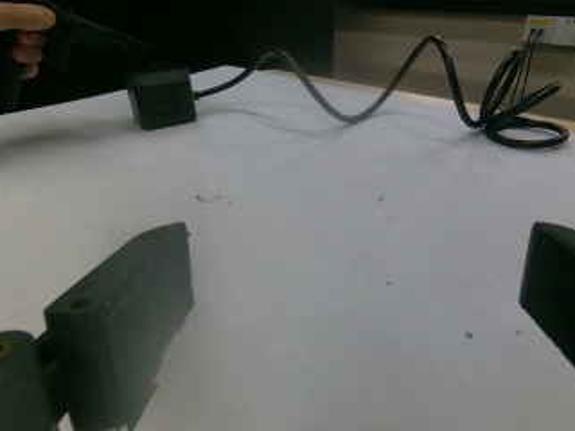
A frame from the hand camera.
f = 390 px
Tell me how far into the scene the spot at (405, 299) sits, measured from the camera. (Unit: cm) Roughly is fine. about 19 cm
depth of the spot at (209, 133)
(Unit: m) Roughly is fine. about 0.41 m
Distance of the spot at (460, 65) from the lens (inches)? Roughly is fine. about 55 in
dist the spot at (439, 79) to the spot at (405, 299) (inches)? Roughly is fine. about 59 in
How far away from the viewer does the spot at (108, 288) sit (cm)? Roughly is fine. about 7 cm
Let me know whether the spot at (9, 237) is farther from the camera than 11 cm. yes
